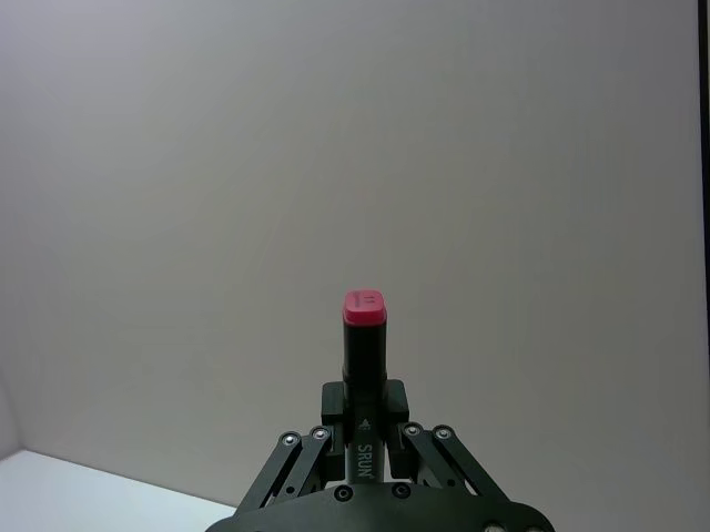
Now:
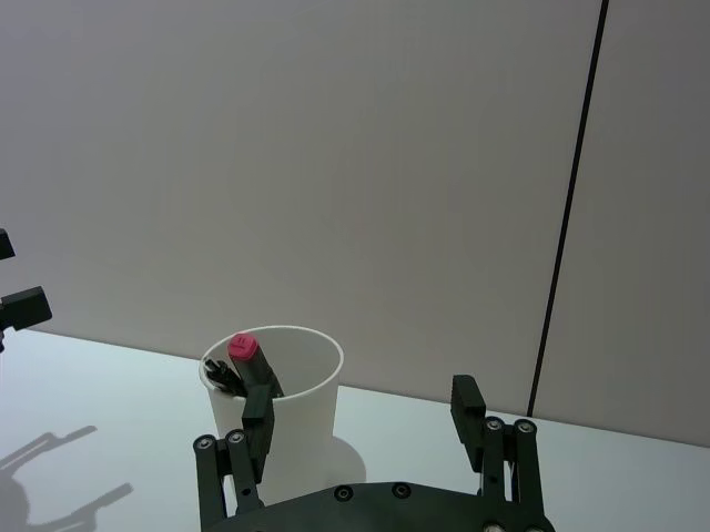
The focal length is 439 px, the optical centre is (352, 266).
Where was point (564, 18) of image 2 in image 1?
[660, 191]
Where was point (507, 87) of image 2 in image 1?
[608, 262]
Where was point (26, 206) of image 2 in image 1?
[167, 383]
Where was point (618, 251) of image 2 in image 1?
out of view
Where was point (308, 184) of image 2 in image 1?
[410, 363]
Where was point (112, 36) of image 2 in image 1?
[227, 245]
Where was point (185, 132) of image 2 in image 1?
[291, 319]
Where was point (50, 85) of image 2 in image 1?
[183, 287]
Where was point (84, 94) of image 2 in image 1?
[208, 292]
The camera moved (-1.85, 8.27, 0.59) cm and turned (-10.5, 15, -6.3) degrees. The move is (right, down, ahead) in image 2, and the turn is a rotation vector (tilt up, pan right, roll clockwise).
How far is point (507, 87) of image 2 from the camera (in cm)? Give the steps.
In image 1: (608, 262)
Lens distortion: small
Corrected for the turn = (608, 262) rotated by (10.5, -15, 6.3) degrees = (477, 205)
Parallax in y = 205 − 87 = 118 px
Pixels from centre = 205 − 266 = -61 px
Depth = (focal length × move down − pixels from centre × move ahead) ÷ parallax = (439 × 8.27 − (-61) × 0.59) ÷ 118 = (3630.53 − (-35.99)) ÷ 118 = 3666.52 ÷ 118 = 31.1 cm
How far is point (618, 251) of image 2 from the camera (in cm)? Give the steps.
In image 1: out of view, so can't triangulate
Depth ≈ 32.1 cm
